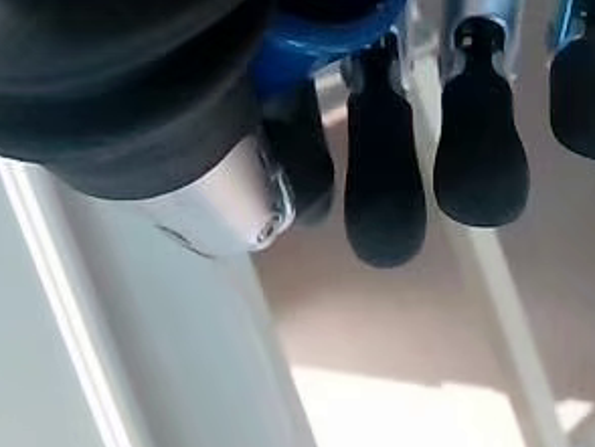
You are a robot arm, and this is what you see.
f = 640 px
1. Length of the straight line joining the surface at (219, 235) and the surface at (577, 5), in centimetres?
~8.3 centimetres
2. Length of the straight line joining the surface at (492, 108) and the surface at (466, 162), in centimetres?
~1.4 centimetres
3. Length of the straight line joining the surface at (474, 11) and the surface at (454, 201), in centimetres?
~4.4 centimetres
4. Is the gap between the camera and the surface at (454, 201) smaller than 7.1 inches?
Yes.
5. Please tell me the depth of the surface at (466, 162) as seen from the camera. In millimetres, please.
Estimated at 117 millimetres.
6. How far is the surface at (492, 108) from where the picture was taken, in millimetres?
Roughly 121 millimetres.
